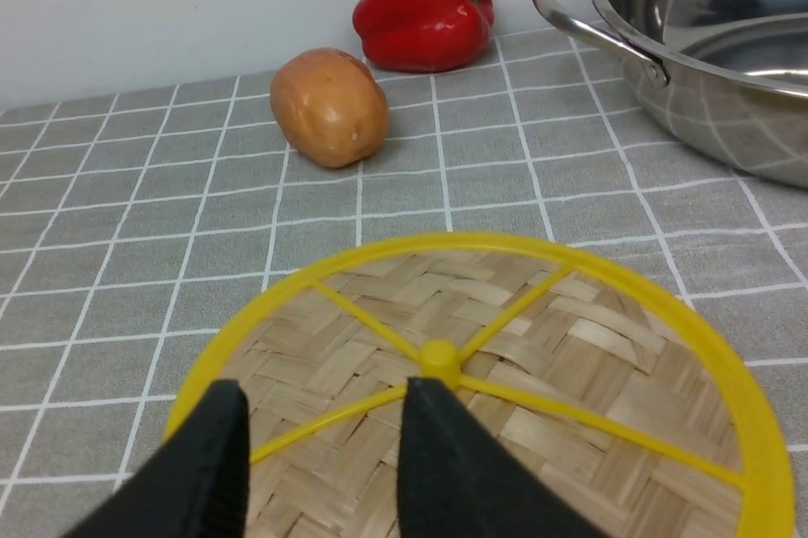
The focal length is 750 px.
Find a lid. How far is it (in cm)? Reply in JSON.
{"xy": [522, 371], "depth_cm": 28.7}
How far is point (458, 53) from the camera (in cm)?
48.0
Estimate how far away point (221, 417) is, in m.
0.10
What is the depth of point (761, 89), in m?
0.31
